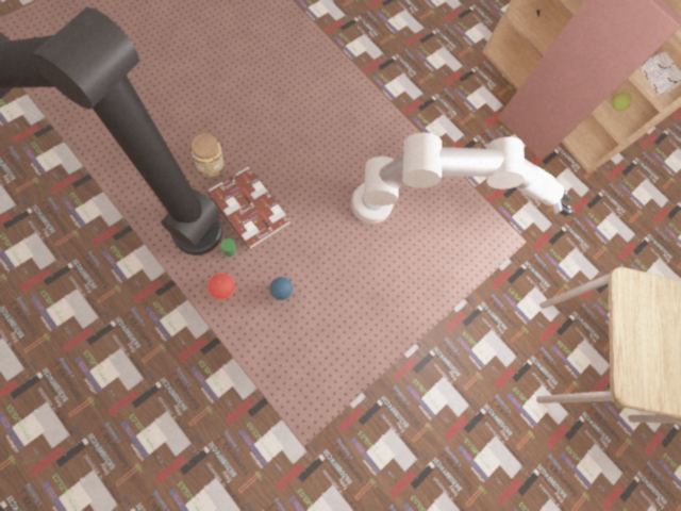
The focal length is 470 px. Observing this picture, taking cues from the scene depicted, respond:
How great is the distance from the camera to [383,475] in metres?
1.642

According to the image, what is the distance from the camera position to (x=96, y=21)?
24.65 inches

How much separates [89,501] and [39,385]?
0.422m

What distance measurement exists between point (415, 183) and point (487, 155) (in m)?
0.178

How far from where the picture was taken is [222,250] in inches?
44.59

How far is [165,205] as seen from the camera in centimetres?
96.9

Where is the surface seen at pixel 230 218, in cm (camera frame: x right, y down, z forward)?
(-27.7, -9.2, 116.9)

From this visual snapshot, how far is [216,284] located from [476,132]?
1.564 metres

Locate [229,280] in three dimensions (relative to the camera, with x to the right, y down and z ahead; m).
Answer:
(-0.261, 0.059, 1.091)

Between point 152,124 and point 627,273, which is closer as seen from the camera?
point 152,124

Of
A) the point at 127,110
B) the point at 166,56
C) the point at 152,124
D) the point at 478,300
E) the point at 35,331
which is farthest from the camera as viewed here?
the point at 478,300

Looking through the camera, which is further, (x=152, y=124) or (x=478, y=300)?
(x=478, y=300)

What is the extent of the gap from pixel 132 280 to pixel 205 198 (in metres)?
0.870

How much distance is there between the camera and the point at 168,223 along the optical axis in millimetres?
1025

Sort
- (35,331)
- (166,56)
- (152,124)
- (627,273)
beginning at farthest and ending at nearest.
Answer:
(35,331), (627,273), (166,56), (152,124)

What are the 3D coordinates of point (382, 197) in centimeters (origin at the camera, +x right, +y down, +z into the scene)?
(10.0, -13.9, 111.1)

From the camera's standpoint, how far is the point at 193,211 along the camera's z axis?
1010 millimetres

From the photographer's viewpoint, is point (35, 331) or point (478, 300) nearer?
point (35, 331)

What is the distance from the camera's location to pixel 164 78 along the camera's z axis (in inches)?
51.31

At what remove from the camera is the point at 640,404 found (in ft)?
4.488

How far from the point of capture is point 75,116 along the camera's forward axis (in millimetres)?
1230

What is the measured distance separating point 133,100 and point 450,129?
1.693m

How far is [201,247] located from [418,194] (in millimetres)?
596
